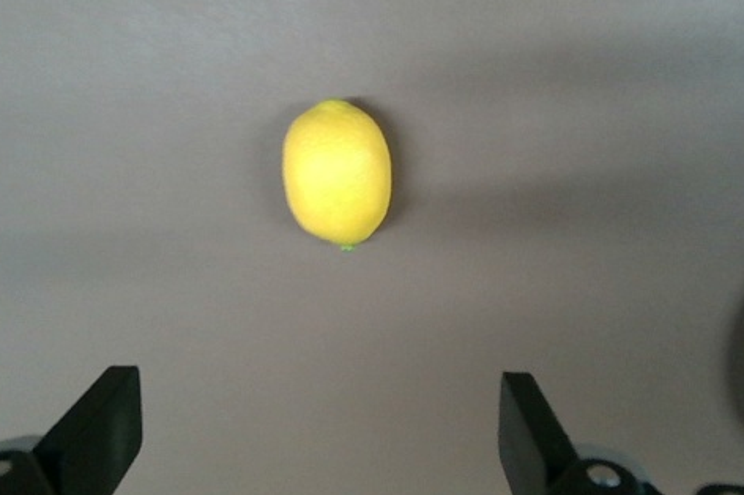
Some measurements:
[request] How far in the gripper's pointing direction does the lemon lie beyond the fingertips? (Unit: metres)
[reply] 0.189
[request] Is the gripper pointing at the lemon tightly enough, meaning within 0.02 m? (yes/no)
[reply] No
